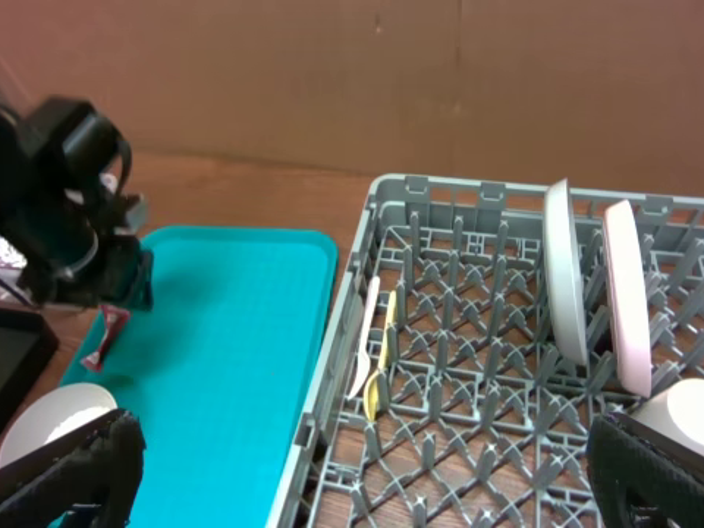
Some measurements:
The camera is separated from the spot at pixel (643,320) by 36.5cm.
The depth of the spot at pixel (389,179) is 59.3cm.
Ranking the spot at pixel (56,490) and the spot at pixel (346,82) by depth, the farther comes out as the spot at pixel (346,82).
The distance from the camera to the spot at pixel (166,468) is 50.6cm.
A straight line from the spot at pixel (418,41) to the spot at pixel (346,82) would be 11.9cm long.
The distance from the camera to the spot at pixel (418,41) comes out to 58.3cm.
